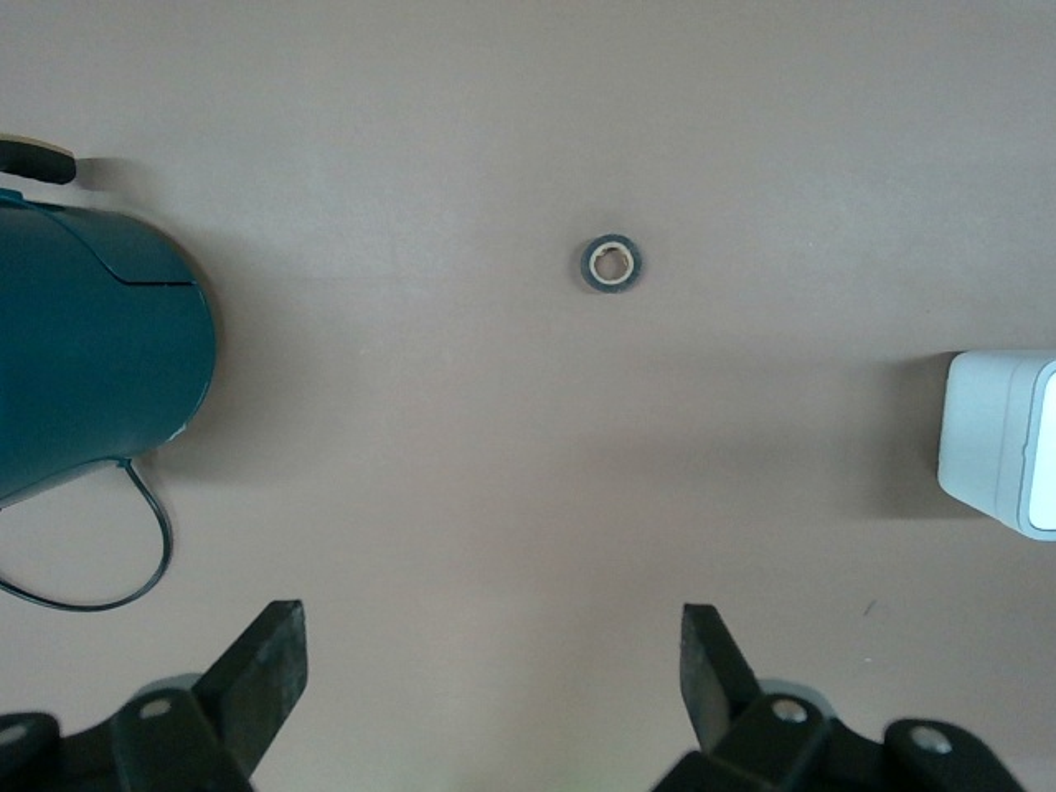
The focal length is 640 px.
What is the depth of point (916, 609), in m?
0.652
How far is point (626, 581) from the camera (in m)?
0.647
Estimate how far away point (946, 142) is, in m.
0.572
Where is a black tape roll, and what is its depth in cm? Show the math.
Location: (617, 281)
Endpoints: (581, 264), (642, 264)
Apparent size = 642 - 581 = 61 px
Actual size ~ 5.6 cm
Depth = focal length * actual size / apparent size = 640 * 5.6 / 61 = 58.8 cm
